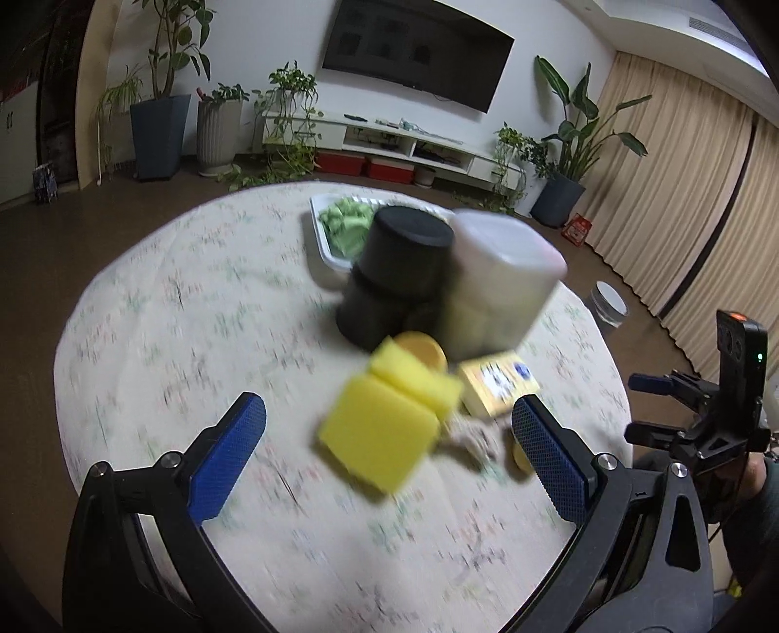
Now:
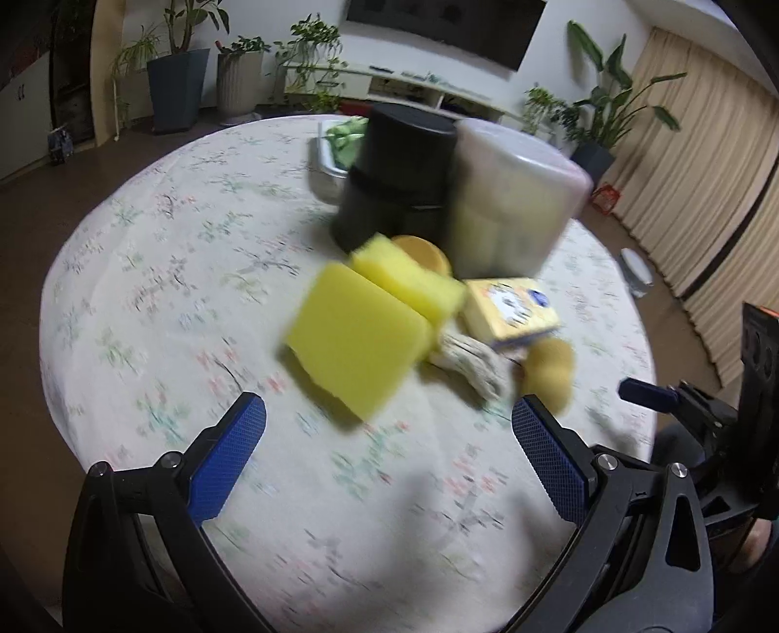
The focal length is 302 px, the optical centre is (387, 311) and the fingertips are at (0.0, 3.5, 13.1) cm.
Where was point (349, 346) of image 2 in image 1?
[376, 442]
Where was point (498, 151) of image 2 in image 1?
[487, 253]
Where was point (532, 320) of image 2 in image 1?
[517, 392]
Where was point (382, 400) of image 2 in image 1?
[404, 479]
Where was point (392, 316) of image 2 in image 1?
[410, 416]
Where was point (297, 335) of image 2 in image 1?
[330, 434]
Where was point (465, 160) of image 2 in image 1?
[458, 262]
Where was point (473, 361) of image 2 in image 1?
[473, 438]
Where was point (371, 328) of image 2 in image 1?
[393, 427]
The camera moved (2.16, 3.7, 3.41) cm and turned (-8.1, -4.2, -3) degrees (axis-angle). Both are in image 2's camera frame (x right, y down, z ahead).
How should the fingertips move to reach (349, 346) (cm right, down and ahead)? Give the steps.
Match in image 1: (376, 442)
Lens distortion: too large to triangulate
Depth by eye: about 14.8 cm
Right of the camera = (x - centre x) * depth / focal length = (349 - 387) * 14.8 / 302 = -1.9 cm
Down from the camera = (y - centre y) * depth / focal length = (346 - 311) * 14.8 / 302 = 1.7 cm
Offset = (right, down, depth) - fingertips = (-1.9, 1.7, 14.8) - (0.0, 3.5, 13.1) = (-1.9, -1.8, 1.7) cm
Between the fingers? no
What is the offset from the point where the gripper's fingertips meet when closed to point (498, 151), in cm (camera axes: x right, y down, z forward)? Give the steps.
Match in image 1: (487, 253)
Lens distortion: too large to triangulate
Depth by eye: about 16.7 cm
Right of the camera: about 7.2 cm
Down from the camera: about -10.4 cm
Offset = (right, down, depth) - fingertips = (7.2, -10.4, 16.7) - (0.0, 3.5, 13.1) = (7.2, -13.9, 3.6) cm
Between the fingers? no
